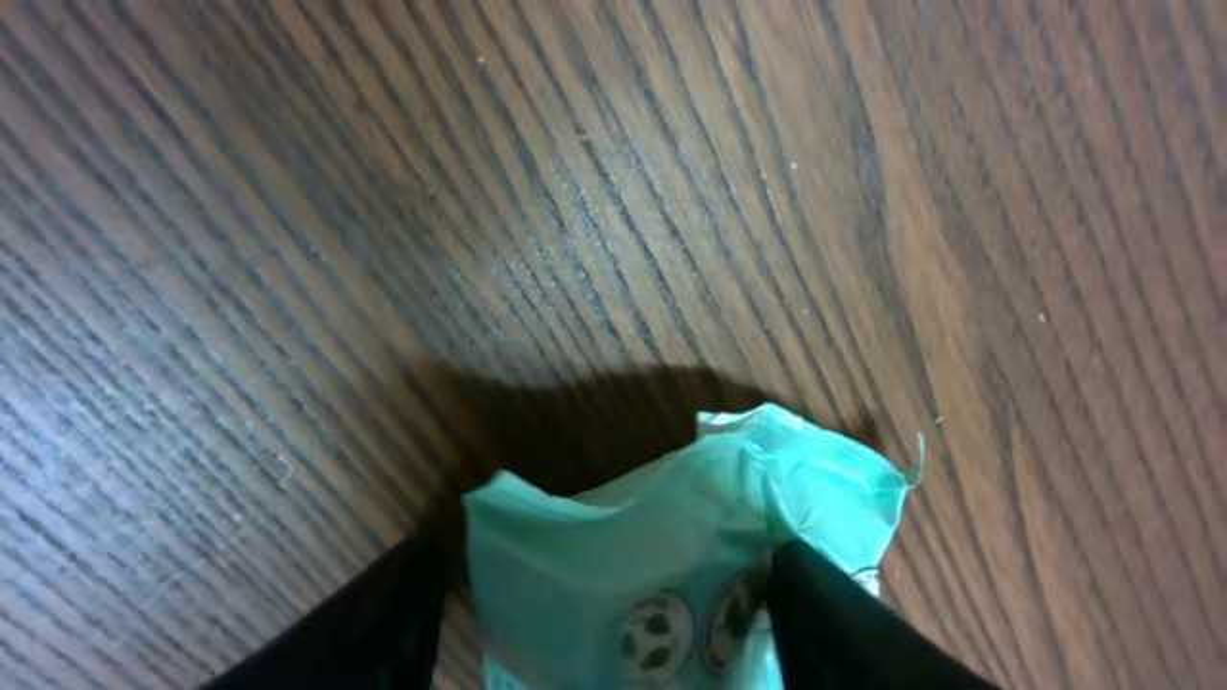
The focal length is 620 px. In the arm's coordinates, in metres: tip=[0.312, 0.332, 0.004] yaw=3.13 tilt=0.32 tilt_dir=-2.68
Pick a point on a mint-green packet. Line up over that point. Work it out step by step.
Mint-green packet: pixel (670, 547)
Where the gripper would land: (606, 570)
Error right in the picture ≈ 0.006 m
Error up in the picture ≈ 0.008 m
Picture right, in the arm's axes = (cos(yaw), sin(yaw)) = (cos(3.13), sin(3.13)) = (-1.000, 0.012)
Picture up, in the arm's axes = (-sin(yaw), cos(yaw)) = (-0.012, -1.000)
Move = error right * picture right + error up * picture up = 0.006 * (-1.000, 0.012) + 0.008 * (-0.012, -1.000) = (-0.006, -0.008) m
New position = tip + move = (0.312, 0.332) + (-0.006, -0.008) = (0.306, 0.324) m
Length of the move = sqrt((-0.006)^2 + (-0.008)^2) = 0.010 m
Already lined up (within 0.02 m)? 0.010 < 0.02, so yes
